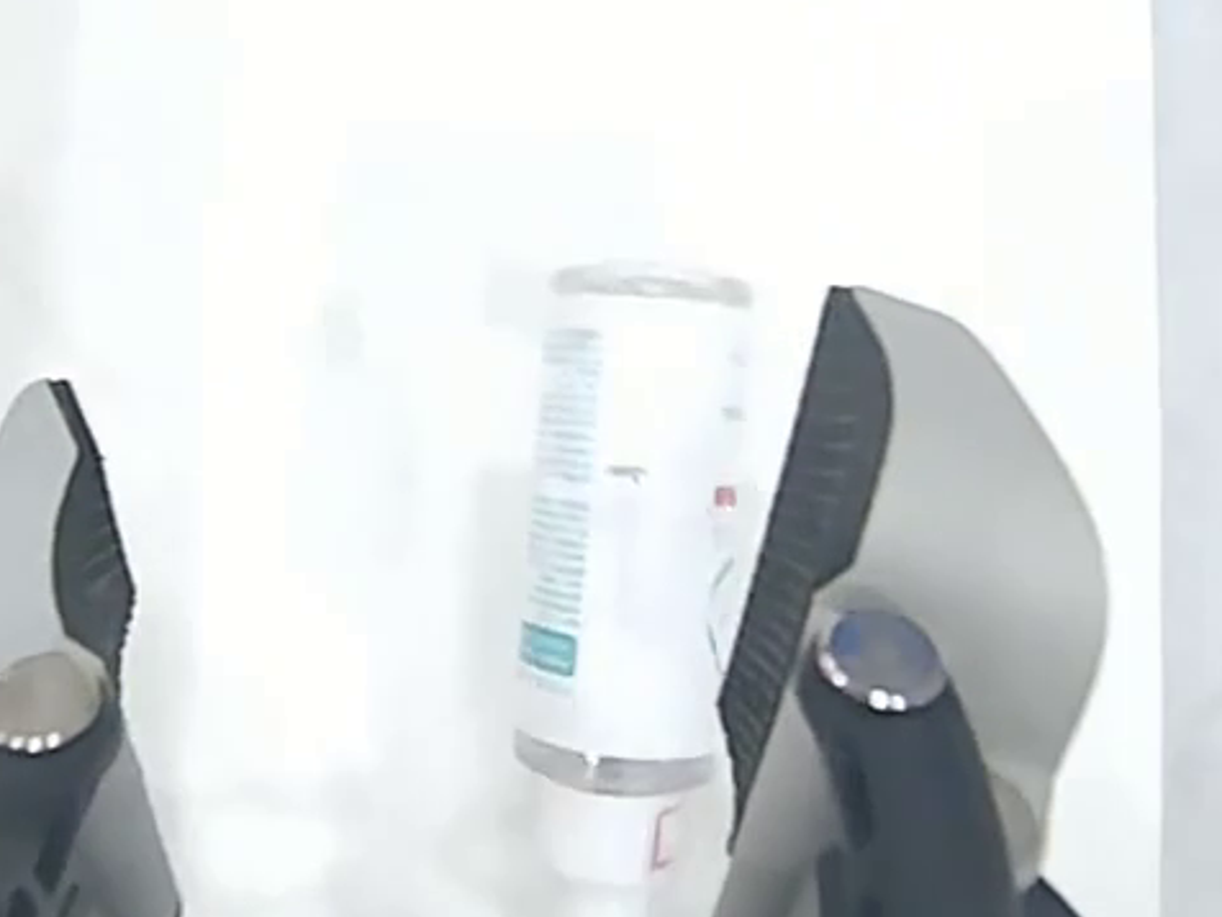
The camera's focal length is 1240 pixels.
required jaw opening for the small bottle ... 3.6 cm
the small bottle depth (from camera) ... 21.9 cm
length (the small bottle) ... 11.6 cm
